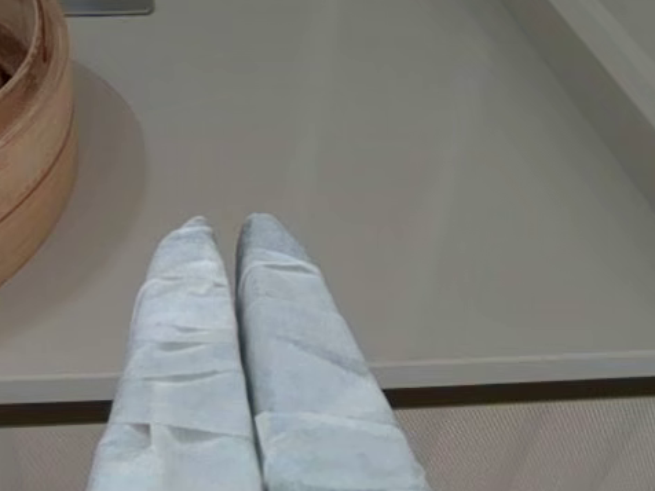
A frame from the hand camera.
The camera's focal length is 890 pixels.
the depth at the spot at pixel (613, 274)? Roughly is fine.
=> Approximately 41 cm.
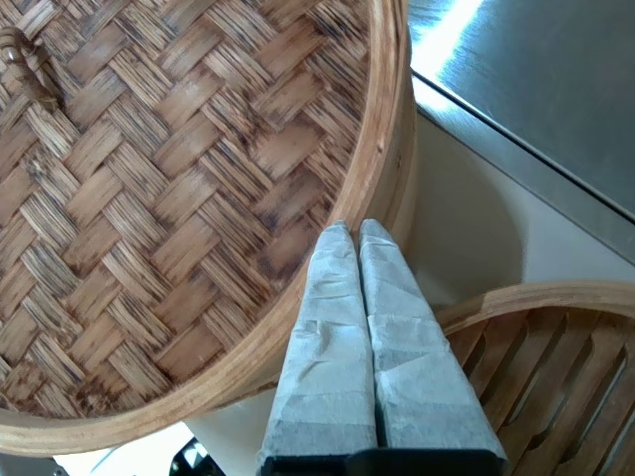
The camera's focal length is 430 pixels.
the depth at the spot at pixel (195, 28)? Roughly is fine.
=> Approximately 15 cm.
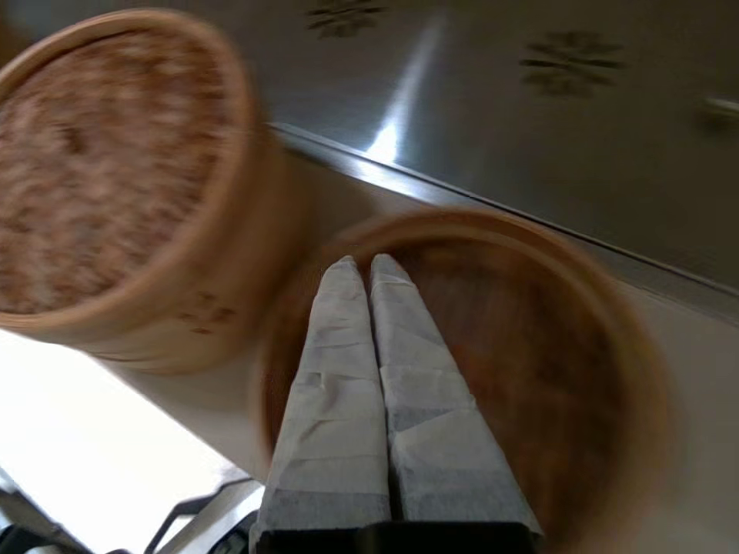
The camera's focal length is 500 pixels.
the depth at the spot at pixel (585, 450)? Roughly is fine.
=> Approximately 35 cm.
